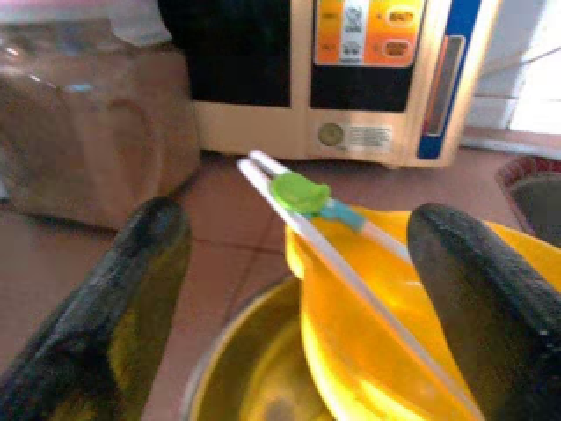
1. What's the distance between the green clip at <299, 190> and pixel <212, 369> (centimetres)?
About 9 centimeters apart.
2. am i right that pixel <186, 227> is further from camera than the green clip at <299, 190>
No
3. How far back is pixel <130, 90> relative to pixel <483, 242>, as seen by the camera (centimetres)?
The gap is 13 centimeters.
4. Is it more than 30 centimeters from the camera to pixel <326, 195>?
No
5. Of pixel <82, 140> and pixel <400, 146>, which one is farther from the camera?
The more distant is pixel <400, 146>.
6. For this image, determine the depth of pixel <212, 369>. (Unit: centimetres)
Close to 15 centimeters.
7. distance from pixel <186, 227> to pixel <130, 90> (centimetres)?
About 15 centimeters.
